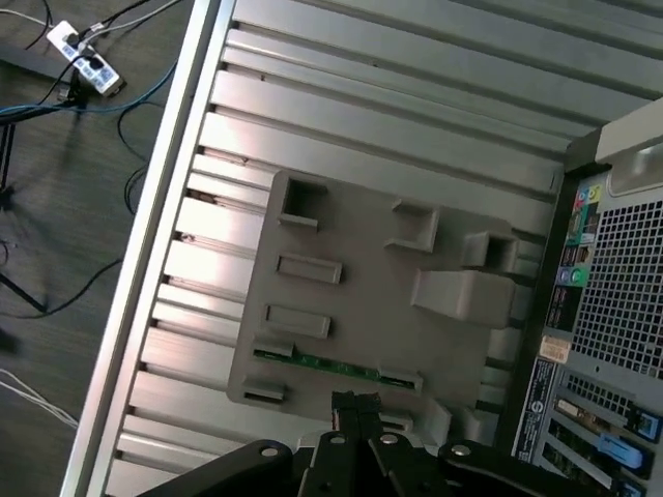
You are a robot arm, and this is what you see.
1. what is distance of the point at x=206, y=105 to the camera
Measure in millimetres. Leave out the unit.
368
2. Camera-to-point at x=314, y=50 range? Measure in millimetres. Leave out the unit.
371
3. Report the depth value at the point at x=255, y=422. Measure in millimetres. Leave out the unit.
361
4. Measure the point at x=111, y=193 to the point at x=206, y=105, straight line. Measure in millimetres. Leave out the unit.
962
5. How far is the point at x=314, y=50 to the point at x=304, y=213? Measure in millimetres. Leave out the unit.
151
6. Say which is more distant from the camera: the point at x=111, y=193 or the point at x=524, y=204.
point at x=111, y=193
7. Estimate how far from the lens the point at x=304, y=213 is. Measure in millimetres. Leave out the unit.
360
